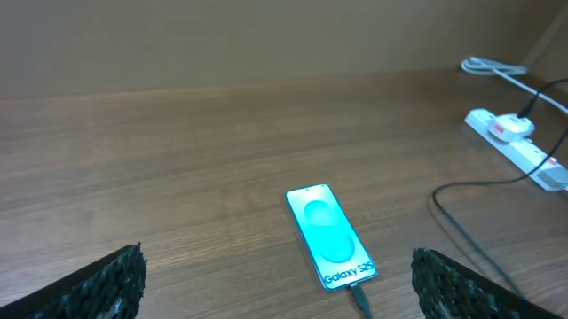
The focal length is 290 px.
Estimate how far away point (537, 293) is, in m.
0.353
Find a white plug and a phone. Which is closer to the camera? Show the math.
White plug: at (511, 128), depth ≈ 51.9 cm
Phone: at (343, 264), depth ≈ 34.3 cm
Depths: 34.3 < 51.9
Closer: phone
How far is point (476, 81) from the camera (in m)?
0.769
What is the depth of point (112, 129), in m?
0.478
